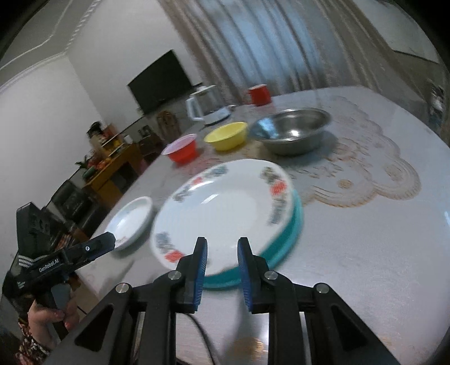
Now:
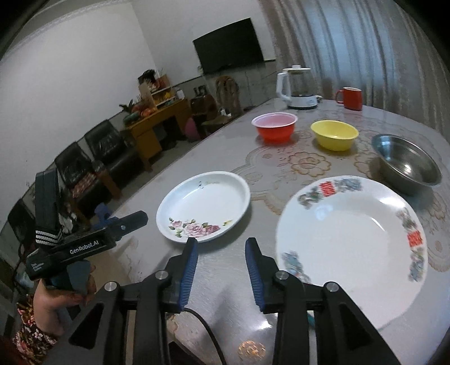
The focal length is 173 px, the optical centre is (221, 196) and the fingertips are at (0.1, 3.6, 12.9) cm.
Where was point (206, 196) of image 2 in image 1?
[131, 218]
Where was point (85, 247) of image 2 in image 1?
[49, 265]
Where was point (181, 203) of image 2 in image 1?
[117, 228]
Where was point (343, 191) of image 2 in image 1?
[210, 179]
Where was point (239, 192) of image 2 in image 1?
[146, 208]
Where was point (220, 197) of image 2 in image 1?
[136, 216]
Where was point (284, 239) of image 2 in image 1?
[159, 225]
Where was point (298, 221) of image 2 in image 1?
[171, 212]
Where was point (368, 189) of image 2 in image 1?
[232, 169]
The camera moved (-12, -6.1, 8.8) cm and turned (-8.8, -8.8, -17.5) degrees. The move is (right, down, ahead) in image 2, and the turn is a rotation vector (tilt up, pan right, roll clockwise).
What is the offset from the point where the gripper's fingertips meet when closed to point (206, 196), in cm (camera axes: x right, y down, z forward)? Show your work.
Match in image 1: (131, 218)
Lens distortion: too large to triangulate
Estimated depth ~ 30.1 cm
Right of the camera = (x - centre x) * depth / focal length = (206 - 221) * 30.1 / 173 = -2.6 cm
Down from the camera = (y - centre y) * depth / focal length = (196 - 196) * 30.1 / 173 = 0.0 cm
From the fingertips = (right, down, depth) - fingertips = (-2.6, 0.0, 30.1) - (0.1, 3.6, 12.9) = (-2.7, -3.6, 17.2) cm
Would the fingertips close on that exact spot? no
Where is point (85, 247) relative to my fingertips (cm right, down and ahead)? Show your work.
Match in image 1: (49, 265)
Lens distortion: too large to triangulate
Estimated depth ~ 12.0 cm
Right of the camera ~ -12.8 cm
Down from the camera ~ 4.9 cm
From the fingertips = (right, down, depth) - fingertips = (-12.8, 4.9, 12.0) - (0.1, 3.6, 12.9) = (-12.9, 1.3, -0.9) cm
Would the fingertips close on that exact spot? no
